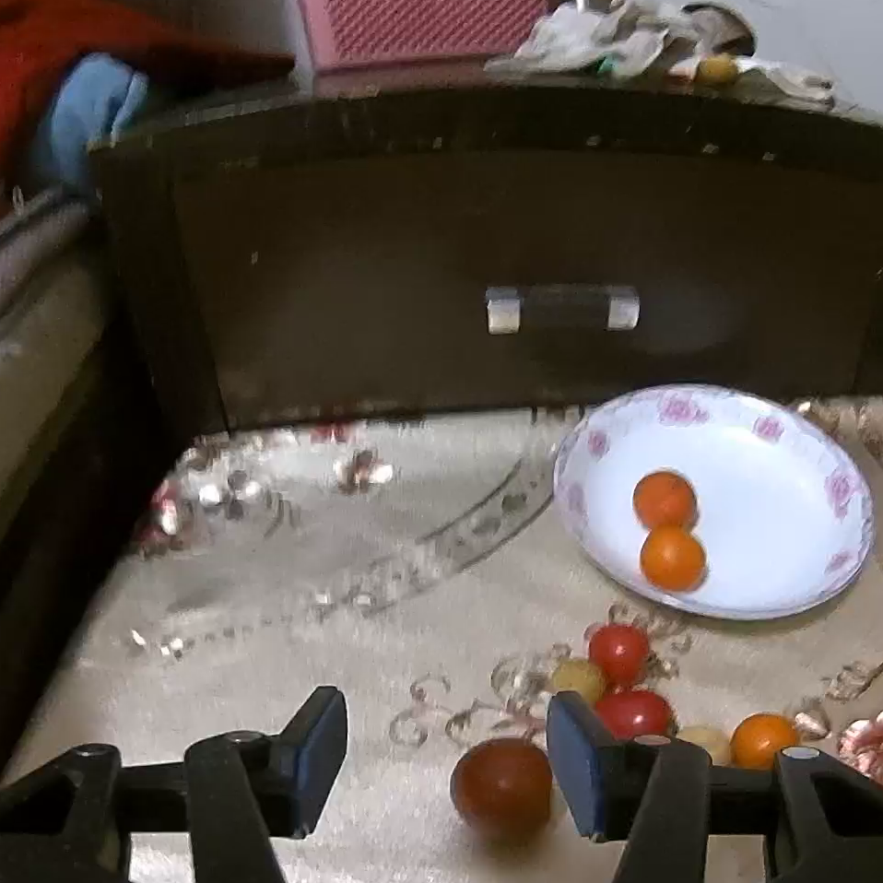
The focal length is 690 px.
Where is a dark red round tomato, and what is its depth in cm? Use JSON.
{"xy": [618, 647], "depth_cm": 29.7}
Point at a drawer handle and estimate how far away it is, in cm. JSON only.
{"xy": [557, 306], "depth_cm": 37.6}
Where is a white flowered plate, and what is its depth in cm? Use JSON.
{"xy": [782, 526], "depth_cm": 35.5}
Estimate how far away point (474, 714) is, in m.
0.303
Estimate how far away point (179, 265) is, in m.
0.367
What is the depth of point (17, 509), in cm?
31.6
